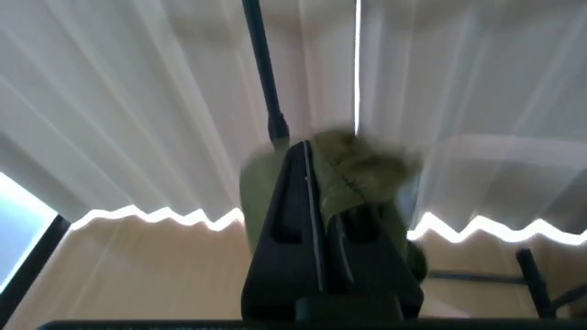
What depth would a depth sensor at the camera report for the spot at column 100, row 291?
1196 millimeters
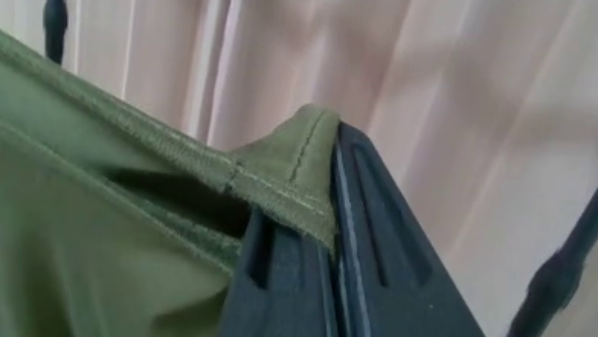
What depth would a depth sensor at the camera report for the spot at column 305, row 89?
765 millimeters
